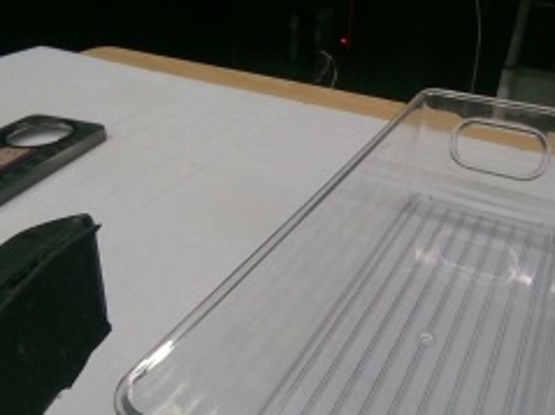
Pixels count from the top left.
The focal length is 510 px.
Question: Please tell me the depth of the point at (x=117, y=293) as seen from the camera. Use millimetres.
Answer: 265mm

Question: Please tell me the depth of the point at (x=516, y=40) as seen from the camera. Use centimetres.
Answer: 151.9cm

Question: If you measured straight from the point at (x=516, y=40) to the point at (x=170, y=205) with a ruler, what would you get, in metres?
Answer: 1.521m

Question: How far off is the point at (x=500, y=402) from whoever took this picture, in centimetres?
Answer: 19.9cm

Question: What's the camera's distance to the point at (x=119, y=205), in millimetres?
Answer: 339mm

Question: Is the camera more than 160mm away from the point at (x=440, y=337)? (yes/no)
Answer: Yes

